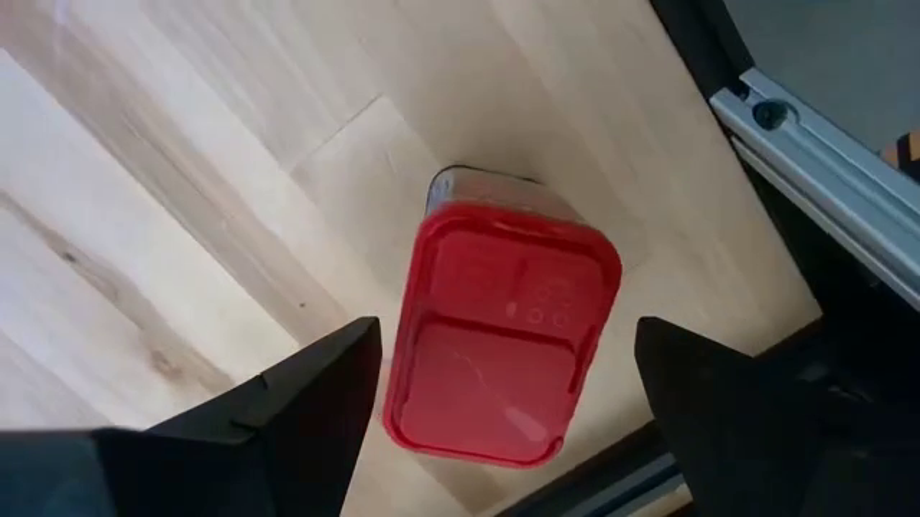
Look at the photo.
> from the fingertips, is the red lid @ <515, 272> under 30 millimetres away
Yes
